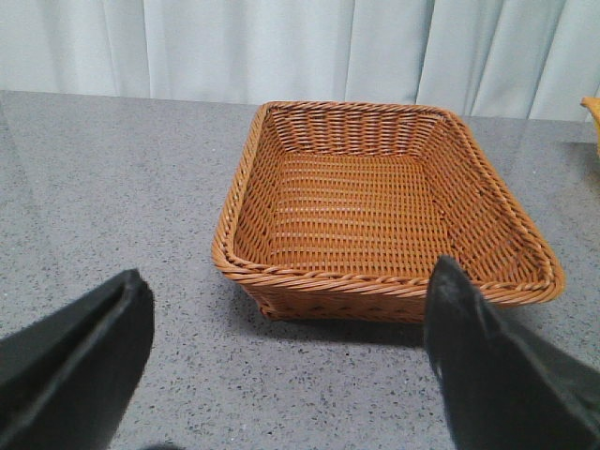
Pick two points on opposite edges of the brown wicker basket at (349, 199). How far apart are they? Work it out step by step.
True size ≈ 24.4 cm
Edges: (223, 208), (527, 216)
Size in the image = √((527 − 223)² + (216 − 208)²) = 304 px
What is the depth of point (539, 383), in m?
0.07
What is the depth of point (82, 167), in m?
0.55
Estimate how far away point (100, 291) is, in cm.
9.0
